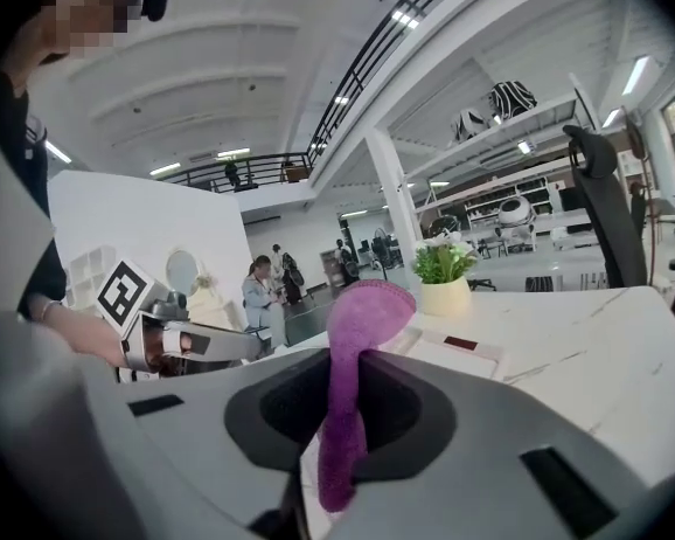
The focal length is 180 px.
the spot at pixel (x=214, y=348) or the purple cloth @ (x=367, y=307) nearer camera - the purple cloth @ (x=367, y=307)
depth at the spot at pixel (x=196, y=344) - 14 cm
the spot at pixel (x=254, y=120) → the purple cloth @ (x=367, y=307) length - 731 cm
greater camera distance (the spot at pixel (x=254, y=120), the spot at pixel (x=223, y=119)) - the spot at pixel (x=254, y=120)
measured depth of the spot at pixel (x=282, y=247) - 496 cm
